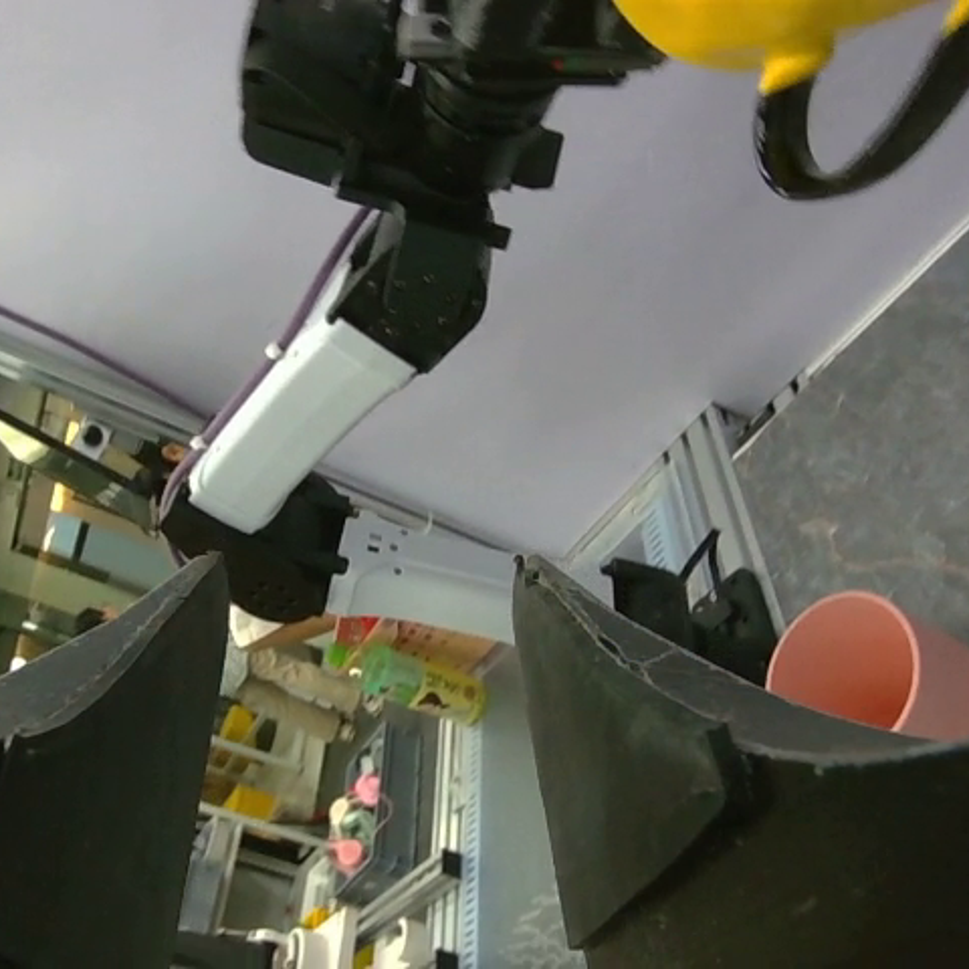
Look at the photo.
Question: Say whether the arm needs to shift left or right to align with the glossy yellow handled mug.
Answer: right

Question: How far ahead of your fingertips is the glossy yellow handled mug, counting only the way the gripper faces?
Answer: 11.7cm

